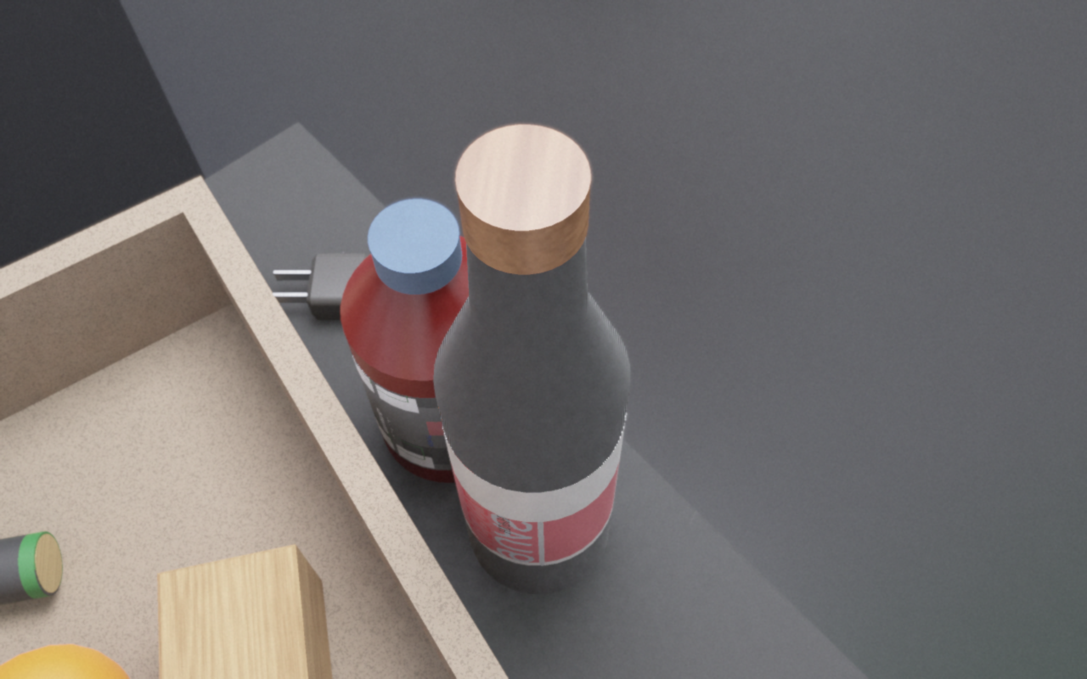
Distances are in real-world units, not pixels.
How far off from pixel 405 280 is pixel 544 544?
0.11m

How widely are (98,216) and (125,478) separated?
1.725 feet

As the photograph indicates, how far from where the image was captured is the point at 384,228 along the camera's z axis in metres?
0.33

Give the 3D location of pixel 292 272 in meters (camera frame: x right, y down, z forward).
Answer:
(-0.120, -0.032, 0.469)

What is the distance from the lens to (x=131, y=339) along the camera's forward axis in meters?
0.45

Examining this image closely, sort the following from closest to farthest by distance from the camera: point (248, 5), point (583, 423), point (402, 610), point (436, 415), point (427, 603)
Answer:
point (583, 423) < point (427, 603) < point (436, 415) < point (402, 610) < point (248, 5)

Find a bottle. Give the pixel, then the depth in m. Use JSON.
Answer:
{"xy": [532, 367], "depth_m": 0.259}

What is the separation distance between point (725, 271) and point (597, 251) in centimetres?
18.3

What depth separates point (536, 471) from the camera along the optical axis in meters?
0.29

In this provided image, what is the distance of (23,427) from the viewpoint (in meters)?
0.44

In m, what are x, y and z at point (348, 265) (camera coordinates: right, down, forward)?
(-0.092, -0.035, 0.463)

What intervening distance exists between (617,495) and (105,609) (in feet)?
0.71

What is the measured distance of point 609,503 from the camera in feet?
1.17

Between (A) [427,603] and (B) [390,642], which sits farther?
(B) [390,642]

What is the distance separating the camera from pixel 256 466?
43.0cm

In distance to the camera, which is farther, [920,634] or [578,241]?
[920,634]

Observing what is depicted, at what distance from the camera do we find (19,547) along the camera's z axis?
0.39m

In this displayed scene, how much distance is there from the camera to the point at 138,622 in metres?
0.40
